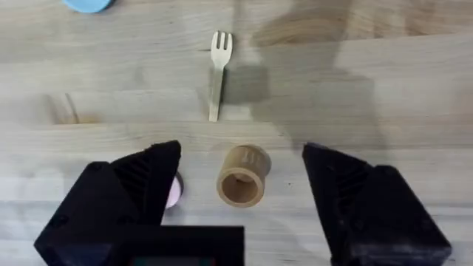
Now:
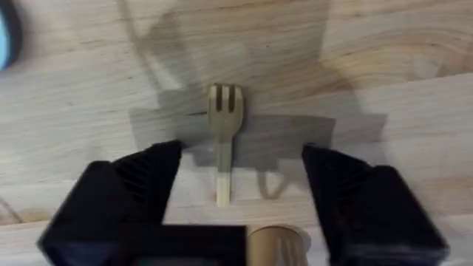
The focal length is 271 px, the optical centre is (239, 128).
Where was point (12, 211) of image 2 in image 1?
[74, 112]
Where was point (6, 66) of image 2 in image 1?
[106, 8]
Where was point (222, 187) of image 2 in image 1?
[213, 106]
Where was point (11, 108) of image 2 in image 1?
[99, 35]
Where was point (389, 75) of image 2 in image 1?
[316, 37]
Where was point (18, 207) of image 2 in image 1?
[80, 109]
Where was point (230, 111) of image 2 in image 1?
[224, 50]
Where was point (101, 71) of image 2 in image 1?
[156, 17]
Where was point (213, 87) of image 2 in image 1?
[216, 32]
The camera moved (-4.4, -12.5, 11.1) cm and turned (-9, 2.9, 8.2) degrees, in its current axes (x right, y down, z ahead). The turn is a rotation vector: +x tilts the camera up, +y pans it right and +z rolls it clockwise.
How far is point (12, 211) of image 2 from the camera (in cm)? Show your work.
Match in image 1: (74, 112)
Lens distortion: small
Corrected for the turn = (74, 112) rotated by (9, -2.9, -8.2) degrees = (48, 94)
Parallax in y = 94 - 211 = -117 px
Pixels from centre = 94 - 128 = -34 px
Depth = (focal length * move down - pixels from centre * move ahead) / parallax = (271 * (-12.5) - (-34) * 11.1) / (-117) = (-3387.5 - (-377.4)) / (-117) = -3010.1 / (-117) = 25.7 cm
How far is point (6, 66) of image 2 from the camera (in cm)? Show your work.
Match in image 1: (106, 8)
Lens distortion: small
Corrected for the turn = (106, 8) rotated by (9, -2.9, -8.2) degrees = (55, -27)
Parallax in y = -27 - 66 = -93 px
Pixels from centre = -27 - 128 = -155 px
Depth = (focal length * move down - pixels from centre * move ahead) / parallax = (271 * (-12.5) - (-155) * 11.1) / (-93) = (-3387.5 - (-1720.5)) / (-93) = -1667 / (-93) = 17.9 cm
